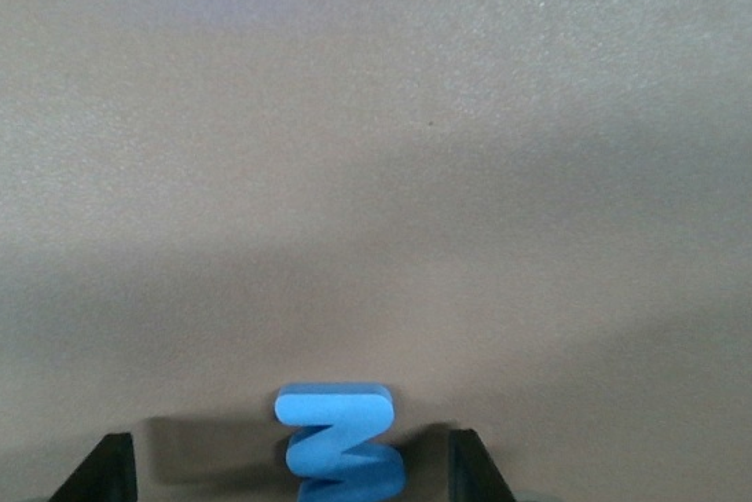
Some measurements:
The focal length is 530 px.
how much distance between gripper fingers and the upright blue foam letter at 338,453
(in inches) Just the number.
0.9
